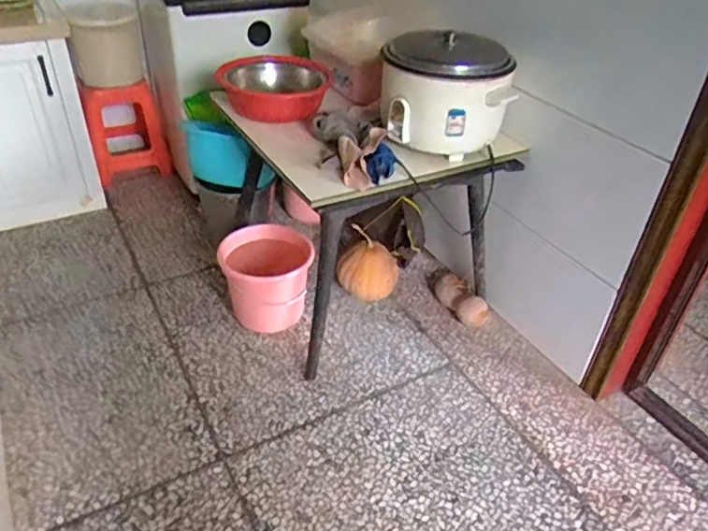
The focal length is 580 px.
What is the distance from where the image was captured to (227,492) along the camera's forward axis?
1.504m

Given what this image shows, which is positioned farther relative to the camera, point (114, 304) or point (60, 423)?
point (114, 304)

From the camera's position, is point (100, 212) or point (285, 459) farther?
point (100, 212)

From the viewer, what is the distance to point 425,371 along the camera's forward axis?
1.850m

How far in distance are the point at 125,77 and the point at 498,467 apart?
206.2 cm

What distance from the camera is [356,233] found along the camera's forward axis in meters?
2.008

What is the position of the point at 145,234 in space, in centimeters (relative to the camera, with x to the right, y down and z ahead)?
(-83.2, -12.5, 232.7)

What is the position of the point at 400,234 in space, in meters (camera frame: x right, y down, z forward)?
(0.170, -0.114, 2.116)

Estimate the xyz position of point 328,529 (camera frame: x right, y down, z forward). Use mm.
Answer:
(-62, 651, 1435)

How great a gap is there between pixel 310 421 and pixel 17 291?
1122 millimetres

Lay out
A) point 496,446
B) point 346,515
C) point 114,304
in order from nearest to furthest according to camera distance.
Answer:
1. point 346,515
2. point 496,446
3. point 114,304

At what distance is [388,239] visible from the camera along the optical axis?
2114 mm

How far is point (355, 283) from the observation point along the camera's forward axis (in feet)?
6.752

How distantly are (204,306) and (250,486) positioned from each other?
729 millimetres

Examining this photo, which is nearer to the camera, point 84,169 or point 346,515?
point 346,515

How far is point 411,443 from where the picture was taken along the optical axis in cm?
163.8

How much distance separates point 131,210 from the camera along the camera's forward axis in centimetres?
241.5

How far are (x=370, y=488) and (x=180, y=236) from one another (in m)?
1.308

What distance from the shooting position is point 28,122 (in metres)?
2.042

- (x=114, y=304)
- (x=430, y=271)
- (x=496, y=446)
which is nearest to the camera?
(x=496, y=446)

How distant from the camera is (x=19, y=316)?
1.901 metres

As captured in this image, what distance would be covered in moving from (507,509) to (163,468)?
902 millimetres

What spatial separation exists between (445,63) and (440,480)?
1092mm
